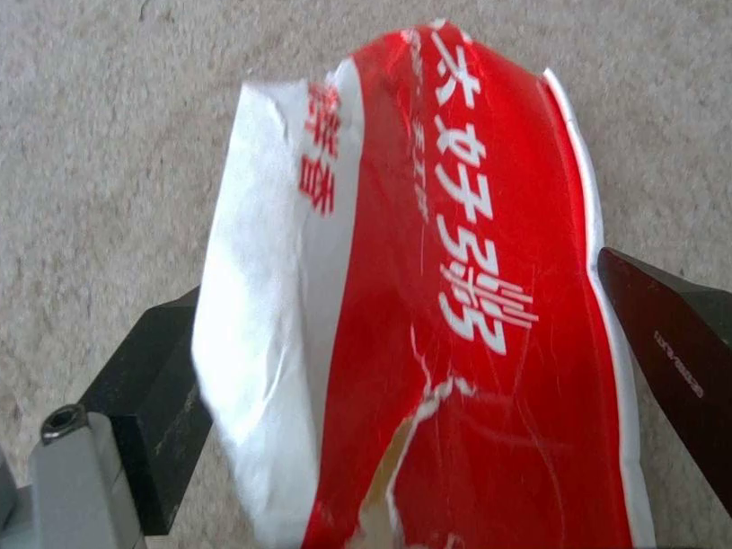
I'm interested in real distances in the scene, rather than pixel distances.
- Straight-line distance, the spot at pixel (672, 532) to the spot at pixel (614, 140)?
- 9.7 cm
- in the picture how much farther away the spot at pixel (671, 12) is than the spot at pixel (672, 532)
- 3.7 cm
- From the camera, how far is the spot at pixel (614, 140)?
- 14.9 cm
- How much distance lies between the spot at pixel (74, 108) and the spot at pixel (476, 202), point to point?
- 15.5 cm
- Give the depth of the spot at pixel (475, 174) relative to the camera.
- 11.9 cm
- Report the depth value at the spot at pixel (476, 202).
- 11.7 cm
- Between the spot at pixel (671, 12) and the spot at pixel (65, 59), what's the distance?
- 23.9 cm
